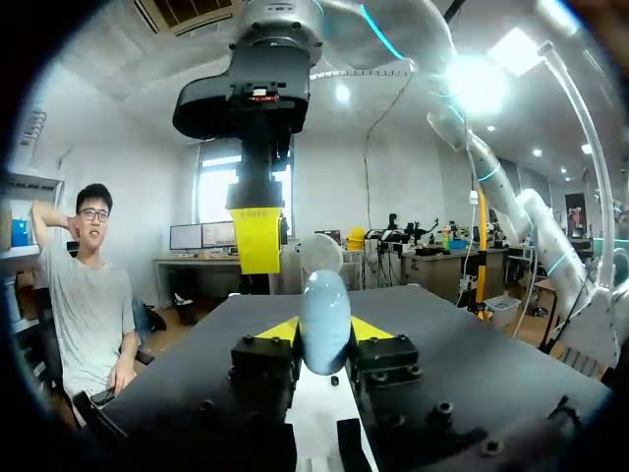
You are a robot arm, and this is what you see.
(1) Depth estimate for the point at (350,395), please.
1: 21 centimetres
2: 13 centimetres
Solution: 1
(2) Is the point at (357,279) less than 600 centimetres from the camera?
1: No
2: Yes
Solution: 2
(3) Tell me the distance between the camera and the point at (460,365).
1: 35 centimetres
2: 22 centimetres
Solution: 2
(4) how far the point at (326,252) from the point at (329,218)
1: 72 centimetres
2: 154 centimetres
Solution: 2
(5) Work out how far the point at (460,365) is from the point at (350,395).
1: 18 centimetres
2: 11 centimetres
Solution: 1
(6) I want to know how far the point at (212,190) is from the camera.
1: 182 centimetres
2: 284 centimetres
3: 116 centimetres
4: 74 centimetres
Solution: 2
(7) Depth of the point at (455,282) from the viewer?
1: 144 centimetres
2: 81 centimetres
Solution: 1
(8) What distance separates the point at (212,190) from the point at (455,282)?
1: 160 centimetres
2: 336 centimetres
Solution: 2
